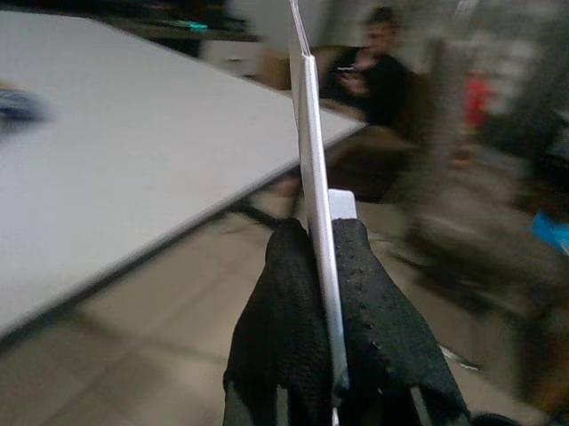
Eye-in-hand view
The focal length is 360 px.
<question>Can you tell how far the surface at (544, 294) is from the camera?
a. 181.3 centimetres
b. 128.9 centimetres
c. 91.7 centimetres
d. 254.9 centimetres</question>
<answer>c.</answer>
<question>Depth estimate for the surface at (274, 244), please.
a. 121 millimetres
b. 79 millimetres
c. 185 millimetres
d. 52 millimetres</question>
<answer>b.</answer>
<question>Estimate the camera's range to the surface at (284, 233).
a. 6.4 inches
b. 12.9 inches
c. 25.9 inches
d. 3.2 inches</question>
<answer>d.</answer>
